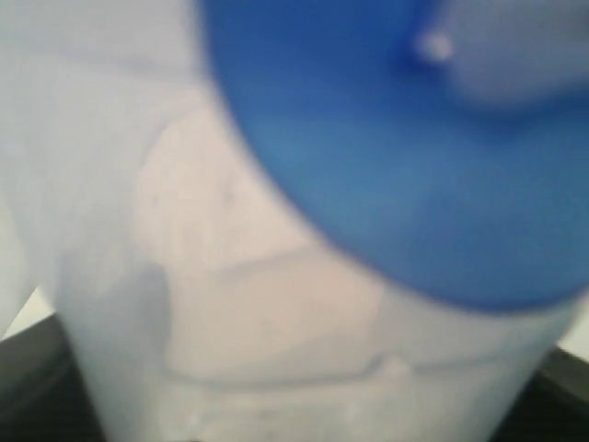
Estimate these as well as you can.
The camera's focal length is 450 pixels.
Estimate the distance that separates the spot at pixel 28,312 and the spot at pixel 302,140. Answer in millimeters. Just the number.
332
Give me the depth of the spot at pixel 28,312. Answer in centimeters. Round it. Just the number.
43
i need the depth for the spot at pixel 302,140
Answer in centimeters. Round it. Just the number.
26
